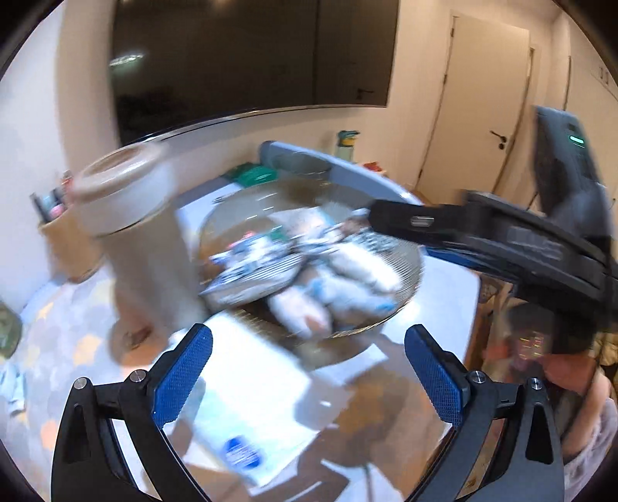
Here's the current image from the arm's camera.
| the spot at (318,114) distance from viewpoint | 68.0 cm. |
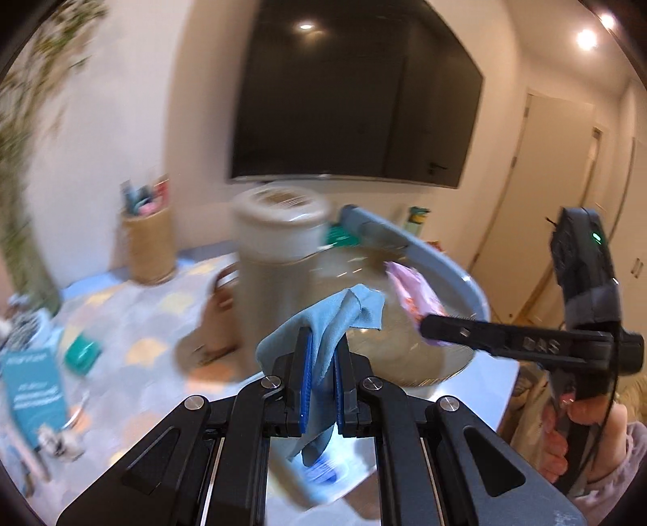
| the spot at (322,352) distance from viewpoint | 10.6 cm. |
